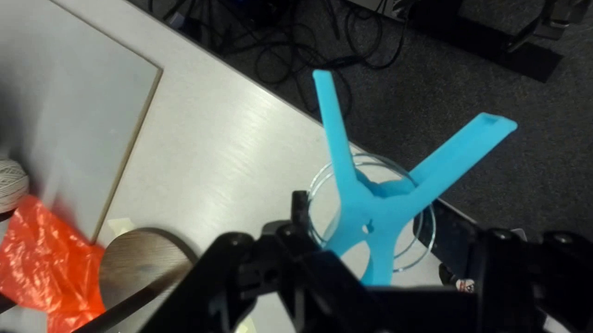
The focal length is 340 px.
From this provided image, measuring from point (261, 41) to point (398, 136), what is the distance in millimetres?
564

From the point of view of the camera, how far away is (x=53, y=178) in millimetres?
494

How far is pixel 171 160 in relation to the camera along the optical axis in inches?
16.95

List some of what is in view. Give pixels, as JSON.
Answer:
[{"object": "peg", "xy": [377, 217]}]

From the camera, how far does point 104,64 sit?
0.443 metres

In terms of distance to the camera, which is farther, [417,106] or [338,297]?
[417,106]

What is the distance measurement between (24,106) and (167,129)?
24.7cm

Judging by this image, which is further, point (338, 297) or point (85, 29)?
point (85, 29)

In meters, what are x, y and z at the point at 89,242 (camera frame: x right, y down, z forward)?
(-0.299, 0.109, 0.488)

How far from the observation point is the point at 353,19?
105.8 cm

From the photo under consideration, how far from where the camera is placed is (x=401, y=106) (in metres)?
1.053

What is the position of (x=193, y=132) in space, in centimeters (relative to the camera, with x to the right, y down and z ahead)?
(-12.7, -4.2, 41.5)

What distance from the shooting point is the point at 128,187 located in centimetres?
46.0

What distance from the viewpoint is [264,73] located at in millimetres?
1195

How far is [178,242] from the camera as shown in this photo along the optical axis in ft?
1.421

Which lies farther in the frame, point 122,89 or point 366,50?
point 366,50

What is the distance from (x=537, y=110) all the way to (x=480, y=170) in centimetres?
21.0
